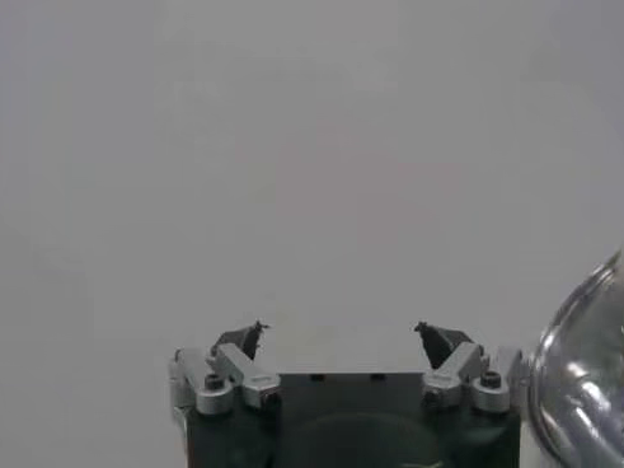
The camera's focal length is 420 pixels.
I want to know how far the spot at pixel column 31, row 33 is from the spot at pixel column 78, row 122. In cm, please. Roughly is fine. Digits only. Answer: 12
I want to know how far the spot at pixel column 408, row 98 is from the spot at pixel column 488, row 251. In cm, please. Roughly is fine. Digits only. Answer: 22
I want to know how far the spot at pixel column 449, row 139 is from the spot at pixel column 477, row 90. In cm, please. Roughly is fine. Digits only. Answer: 7
